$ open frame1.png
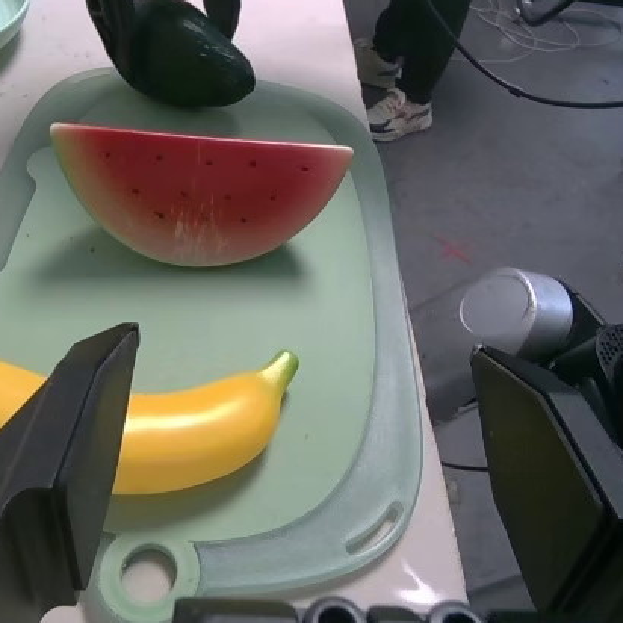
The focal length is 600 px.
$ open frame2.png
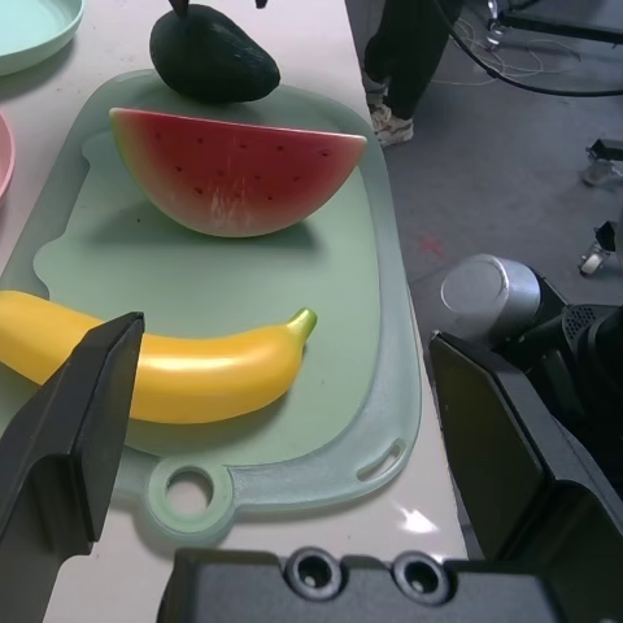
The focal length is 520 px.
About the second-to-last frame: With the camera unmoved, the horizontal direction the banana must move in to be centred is right.
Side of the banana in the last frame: left.
